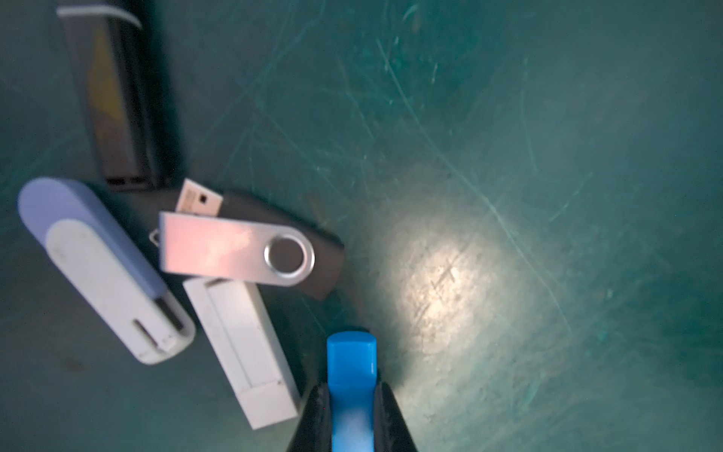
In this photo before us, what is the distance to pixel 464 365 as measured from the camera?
96 mm

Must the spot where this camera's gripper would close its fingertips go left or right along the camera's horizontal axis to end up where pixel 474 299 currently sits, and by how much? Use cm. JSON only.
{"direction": "right", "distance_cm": 4.2}

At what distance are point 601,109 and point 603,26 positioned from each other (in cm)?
2.1

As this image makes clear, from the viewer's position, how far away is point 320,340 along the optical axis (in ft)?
0.301

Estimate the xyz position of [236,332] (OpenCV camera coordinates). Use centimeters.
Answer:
(-4.0, 3.0, 8.4)

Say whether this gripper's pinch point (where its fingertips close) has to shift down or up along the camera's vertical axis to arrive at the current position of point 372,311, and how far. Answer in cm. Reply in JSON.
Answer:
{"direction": "up", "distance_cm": 2.5}

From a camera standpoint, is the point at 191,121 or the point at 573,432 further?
the point at 573,432

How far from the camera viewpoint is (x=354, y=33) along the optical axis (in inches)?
2.85

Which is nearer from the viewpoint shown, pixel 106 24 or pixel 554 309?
pixel 106 24

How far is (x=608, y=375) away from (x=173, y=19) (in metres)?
0.187

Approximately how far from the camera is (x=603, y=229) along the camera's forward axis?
0.284ft

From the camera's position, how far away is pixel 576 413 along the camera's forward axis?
102 mm

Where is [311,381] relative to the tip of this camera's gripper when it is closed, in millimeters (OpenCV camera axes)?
(-17, 0, 0)

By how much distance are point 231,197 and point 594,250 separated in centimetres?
12.2

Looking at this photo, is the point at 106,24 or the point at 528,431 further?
the point at 528,431

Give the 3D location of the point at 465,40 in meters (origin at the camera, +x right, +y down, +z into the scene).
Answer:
(0.031, -0.053, 0.073)

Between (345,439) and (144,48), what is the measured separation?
126 millimetres

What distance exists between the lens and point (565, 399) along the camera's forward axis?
0.329 ft

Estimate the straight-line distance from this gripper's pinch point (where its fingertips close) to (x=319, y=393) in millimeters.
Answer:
17

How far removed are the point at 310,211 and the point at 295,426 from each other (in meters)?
0.080

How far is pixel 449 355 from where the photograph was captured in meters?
0.095

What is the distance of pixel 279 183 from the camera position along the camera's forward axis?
0.081 metres

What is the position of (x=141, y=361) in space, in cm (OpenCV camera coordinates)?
(-7.9, 4.3, 9.2)

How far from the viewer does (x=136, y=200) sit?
8.0 centimetres

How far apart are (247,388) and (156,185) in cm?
6.8
